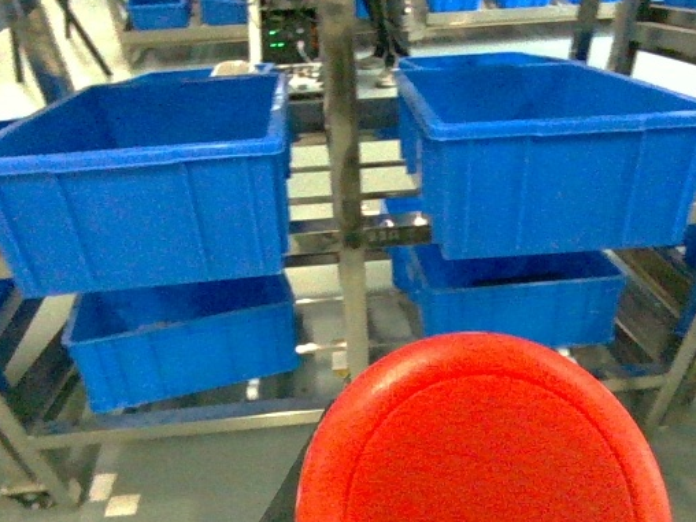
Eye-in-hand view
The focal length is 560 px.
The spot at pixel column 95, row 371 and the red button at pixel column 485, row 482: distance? ~110.3cm
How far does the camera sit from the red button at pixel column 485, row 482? Depth: 6.2cm.
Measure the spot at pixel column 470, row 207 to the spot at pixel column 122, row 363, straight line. roughly 73.7cm
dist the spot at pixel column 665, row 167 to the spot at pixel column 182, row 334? roughly 84.6cm
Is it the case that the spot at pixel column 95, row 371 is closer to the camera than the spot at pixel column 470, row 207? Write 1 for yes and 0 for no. 0
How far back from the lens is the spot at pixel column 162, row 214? Around 63.9cm.
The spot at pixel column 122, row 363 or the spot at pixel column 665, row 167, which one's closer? That would be the spot at pixel column 665, row 167.
